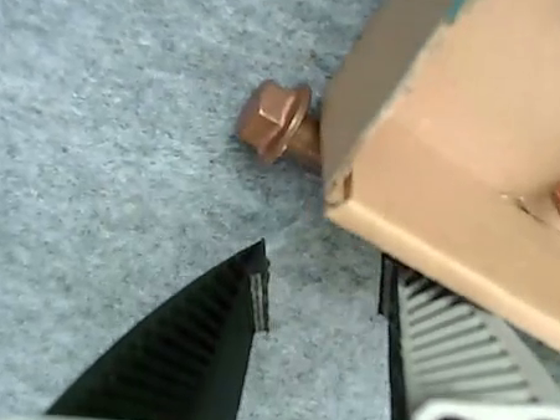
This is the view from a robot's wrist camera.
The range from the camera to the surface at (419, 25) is 7.9 centimetres.
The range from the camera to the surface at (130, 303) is 16.1 centimetres.
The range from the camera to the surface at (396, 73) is 7.8 centimetres.
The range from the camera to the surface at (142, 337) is 9.9 centimetres.
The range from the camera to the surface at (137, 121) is 13.4 centimetres.
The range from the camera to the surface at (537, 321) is 9.3 centimetres.
